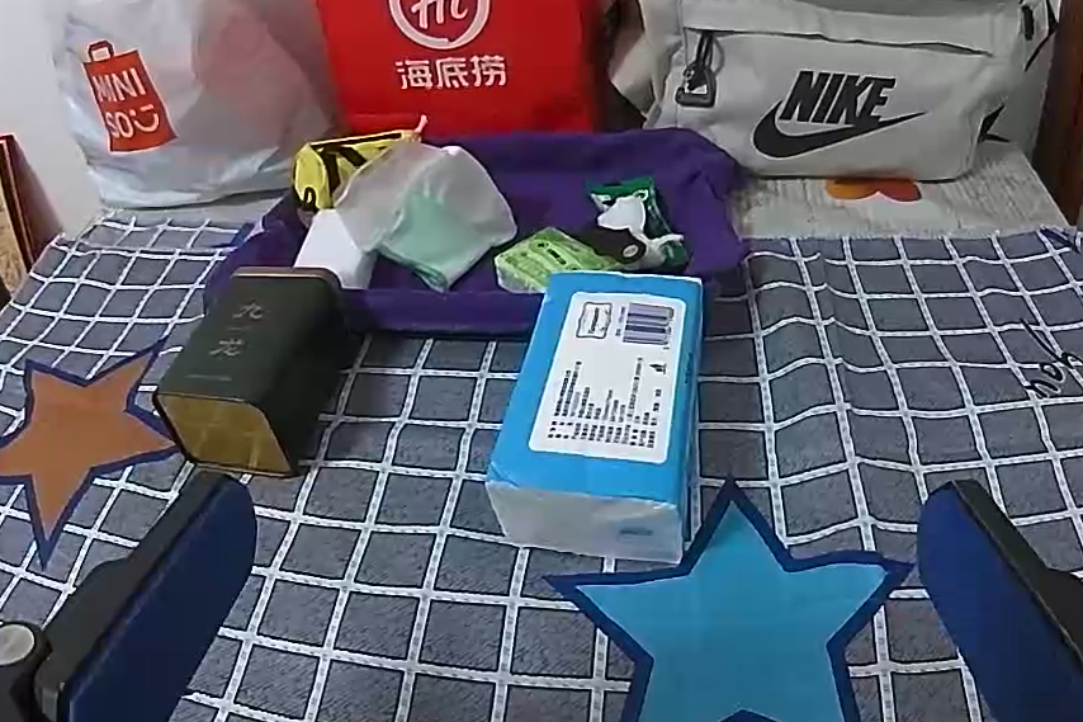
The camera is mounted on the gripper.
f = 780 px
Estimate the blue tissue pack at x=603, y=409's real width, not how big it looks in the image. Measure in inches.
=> 3.6 inches.
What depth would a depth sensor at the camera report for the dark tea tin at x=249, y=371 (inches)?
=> 15.6 inches.
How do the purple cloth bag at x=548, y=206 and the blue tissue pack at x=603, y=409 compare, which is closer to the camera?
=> The blue tissue pack.
